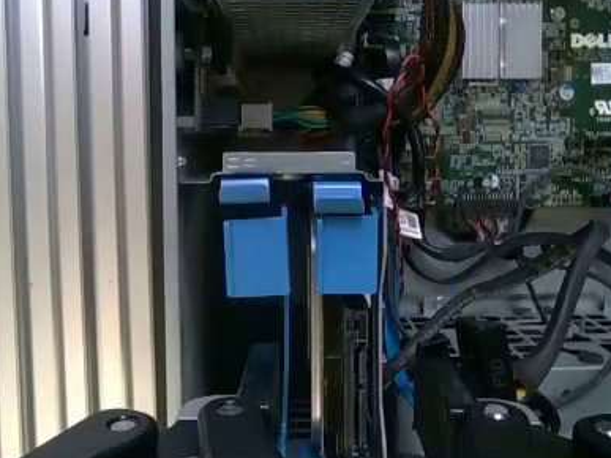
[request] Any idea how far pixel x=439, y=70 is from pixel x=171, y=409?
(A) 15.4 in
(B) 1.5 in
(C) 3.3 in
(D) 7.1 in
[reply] (D) 7.1 in
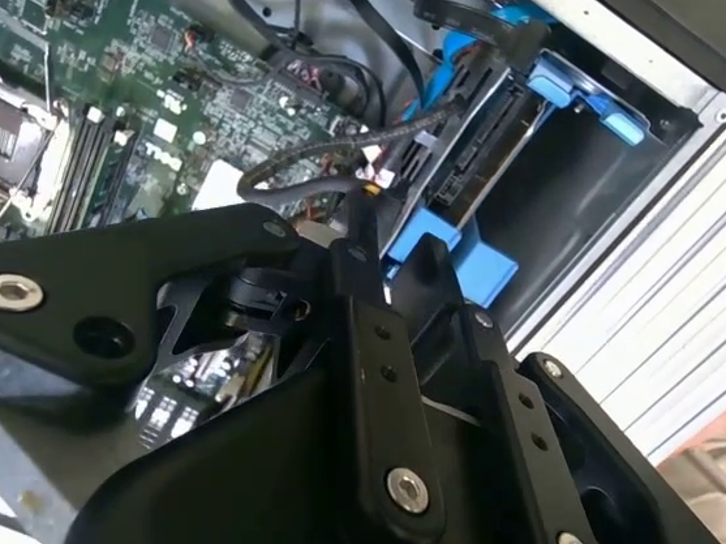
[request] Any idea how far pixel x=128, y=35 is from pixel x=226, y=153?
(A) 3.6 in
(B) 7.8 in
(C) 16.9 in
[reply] (A) 3.6 in
